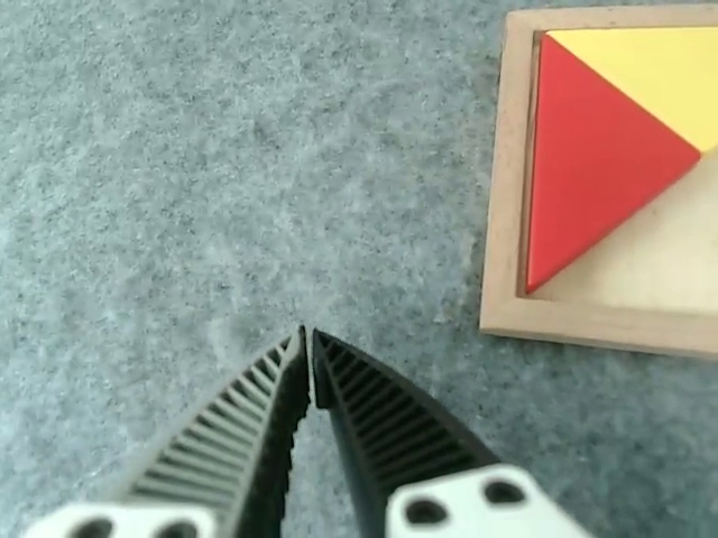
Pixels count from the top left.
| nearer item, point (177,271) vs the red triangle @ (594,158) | The red triangle @ (594,158). |
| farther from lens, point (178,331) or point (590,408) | Point (178,331). |
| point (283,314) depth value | 16.4 centimetres. |
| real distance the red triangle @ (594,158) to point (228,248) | 12.1 centimetres. |
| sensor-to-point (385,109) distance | 18.0 centimetres. |
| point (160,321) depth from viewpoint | 17.3 centimetres. |
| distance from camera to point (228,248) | 17.6 centimetres. |
